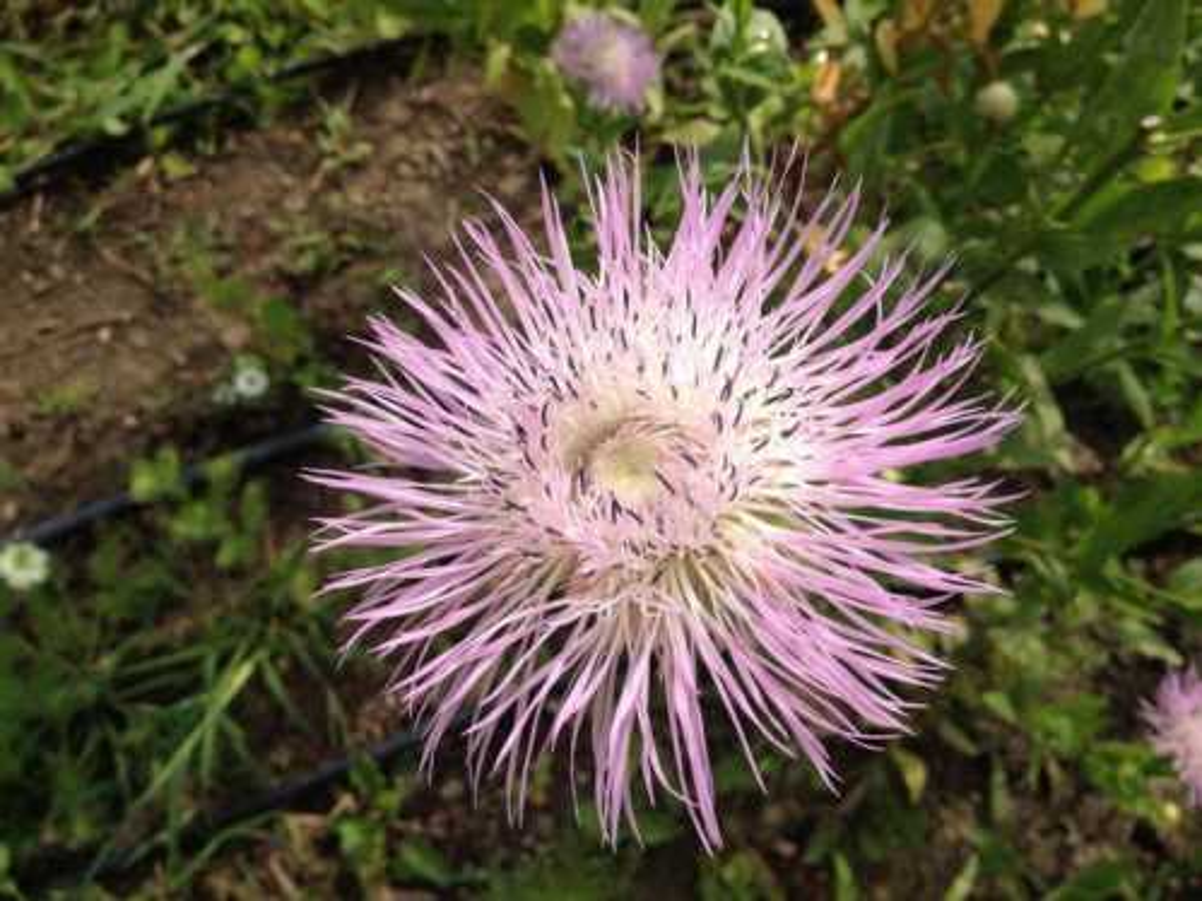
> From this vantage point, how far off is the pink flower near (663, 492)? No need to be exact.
~248 millimeters
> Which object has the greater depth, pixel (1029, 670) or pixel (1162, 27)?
Pixel (1029, 670)
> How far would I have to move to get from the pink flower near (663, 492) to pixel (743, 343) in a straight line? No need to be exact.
~26 millimeters
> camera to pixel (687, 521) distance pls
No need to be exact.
~242 millimeters
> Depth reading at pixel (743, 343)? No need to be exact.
~251 millimeters
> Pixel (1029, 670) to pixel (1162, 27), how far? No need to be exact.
~135 millimeters
